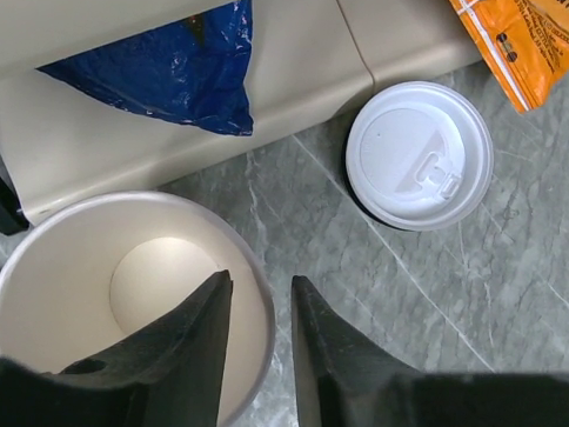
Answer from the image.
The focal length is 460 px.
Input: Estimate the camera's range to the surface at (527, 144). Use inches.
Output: It's about 13.5 inches away.
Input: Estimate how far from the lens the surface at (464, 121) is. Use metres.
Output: About 0.291 metres from the camera.
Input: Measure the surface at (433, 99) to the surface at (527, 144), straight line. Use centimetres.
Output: Close to 10.4 centimetres.
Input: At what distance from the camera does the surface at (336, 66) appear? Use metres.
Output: It's about 0.299 metres away.
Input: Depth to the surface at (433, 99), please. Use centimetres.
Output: Depth: 29.0 centimetres.
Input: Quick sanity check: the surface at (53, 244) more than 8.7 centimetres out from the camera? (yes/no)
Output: yes
